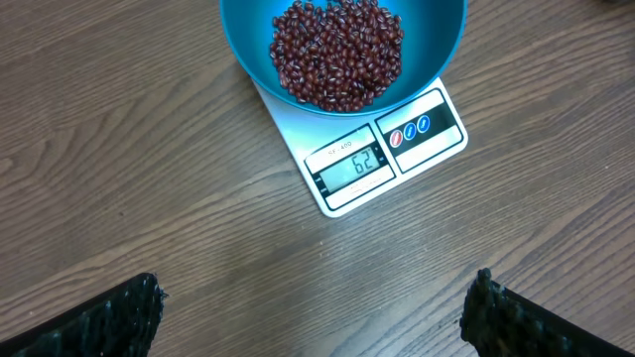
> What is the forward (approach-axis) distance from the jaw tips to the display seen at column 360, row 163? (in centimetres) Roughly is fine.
20 cm along the approach axis.
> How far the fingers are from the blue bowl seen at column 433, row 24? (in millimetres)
Roughly 241 mm.
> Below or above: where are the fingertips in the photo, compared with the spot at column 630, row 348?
In the photo, the fingertips are above the spot at column 630, row 348.
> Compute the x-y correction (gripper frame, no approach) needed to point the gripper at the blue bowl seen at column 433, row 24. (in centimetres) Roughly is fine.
You'd move 9 cm right and 7 cm up.
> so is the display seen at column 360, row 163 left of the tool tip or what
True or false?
False.
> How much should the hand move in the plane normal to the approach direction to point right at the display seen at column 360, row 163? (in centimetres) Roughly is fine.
The gripper should go 4 cm right and 4 cm down.
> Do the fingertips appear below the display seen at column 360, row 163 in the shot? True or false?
True.
